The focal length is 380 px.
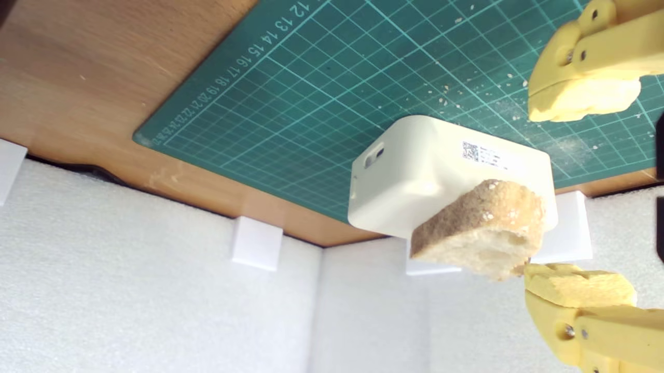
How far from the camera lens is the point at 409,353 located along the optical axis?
0.48 m

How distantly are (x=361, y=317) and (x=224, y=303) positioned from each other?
0.639ft

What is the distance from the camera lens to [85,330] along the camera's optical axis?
0.43 meters

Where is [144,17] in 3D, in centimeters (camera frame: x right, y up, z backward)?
(-10.8, 10.9, -23.8)

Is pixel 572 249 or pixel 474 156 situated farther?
pixel 572 249

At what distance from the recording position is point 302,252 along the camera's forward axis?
2.094 ft

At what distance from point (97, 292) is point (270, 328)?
9.36 inches

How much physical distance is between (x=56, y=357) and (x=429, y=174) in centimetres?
42.0

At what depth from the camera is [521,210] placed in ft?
0.79

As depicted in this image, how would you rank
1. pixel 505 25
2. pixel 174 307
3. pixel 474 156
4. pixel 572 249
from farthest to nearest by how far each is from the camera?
pixel 174 307 > pixel 572 249 > pixel 474 156 > pixel 505 25

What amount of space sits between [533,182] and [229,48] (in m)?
0.25

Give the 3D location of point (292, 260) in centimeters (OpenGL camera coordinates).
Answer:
(-4.7, -10.6, -62.1)

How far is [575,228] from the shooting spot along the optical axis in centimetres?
37.6

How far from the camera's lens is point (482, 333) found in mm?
424

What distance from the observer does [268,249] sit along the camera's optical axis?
583 millimetres

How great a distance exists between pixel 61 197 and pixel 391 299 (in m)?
0.42

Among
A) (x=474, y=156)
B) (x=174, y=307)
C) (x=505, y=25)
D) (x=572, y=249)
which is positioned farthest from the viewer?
(x=174, y=307)

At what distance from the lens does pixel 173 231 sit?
0.51m

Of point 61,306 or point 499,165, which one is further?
point 61,306

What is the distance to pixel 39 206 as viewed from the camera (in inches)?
16.53

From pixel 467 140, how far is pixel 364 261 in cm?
33.0

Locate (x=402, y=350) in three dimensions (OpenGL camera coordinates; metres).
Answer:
(0.104, -0.198, -0.494)
